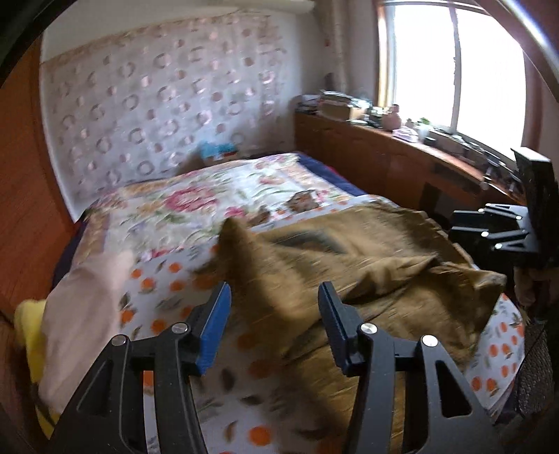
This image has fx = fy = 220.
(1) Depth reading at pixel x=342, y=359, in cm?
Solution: 6.6 cm
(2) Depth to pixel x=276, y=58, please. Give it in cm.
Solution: 153.2 cm
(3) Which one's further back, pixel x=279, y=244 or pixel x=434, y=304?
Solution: pixel x=279, y=244
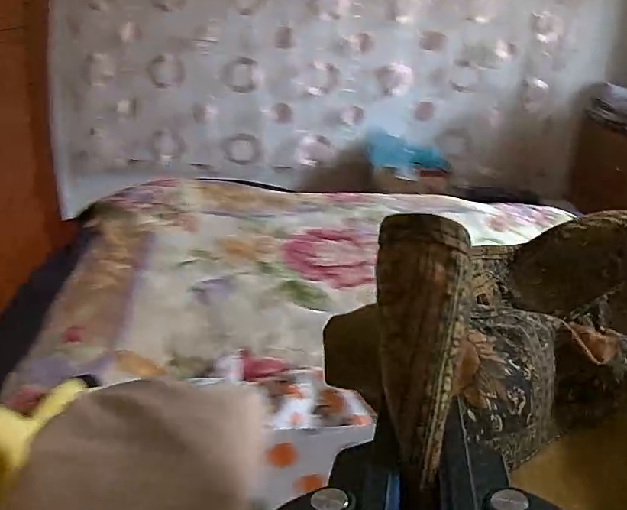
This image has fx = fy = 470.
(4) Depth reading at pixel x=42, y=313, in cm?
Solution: 74.9 cm
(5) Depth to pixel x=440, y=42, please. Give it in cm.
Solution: 175.2 cm
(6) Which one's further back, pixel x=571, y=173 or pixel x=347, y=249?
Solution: pixel x=571, y=173
